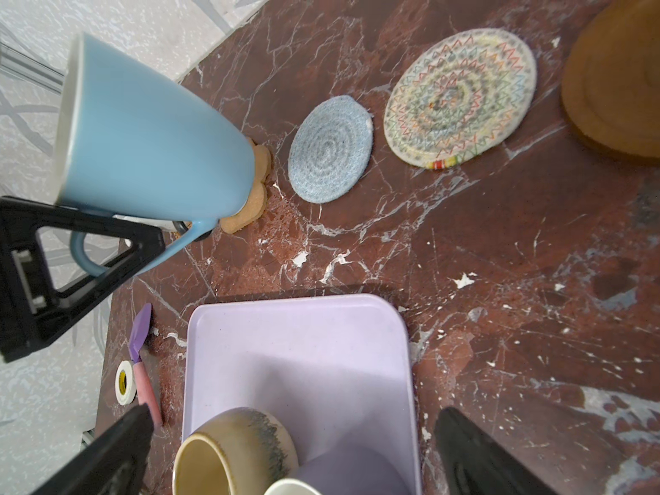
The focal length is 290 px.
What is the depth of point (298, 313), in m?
0.30
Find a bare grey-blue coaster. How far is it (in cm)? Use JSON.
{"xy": [328, 149], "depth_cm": 30.5}
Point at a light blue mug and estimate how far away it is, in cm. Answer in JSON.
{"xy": [148, 141], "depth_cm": 14.4}
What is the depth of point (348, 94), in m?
0.31
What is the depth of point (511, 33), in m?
0.21
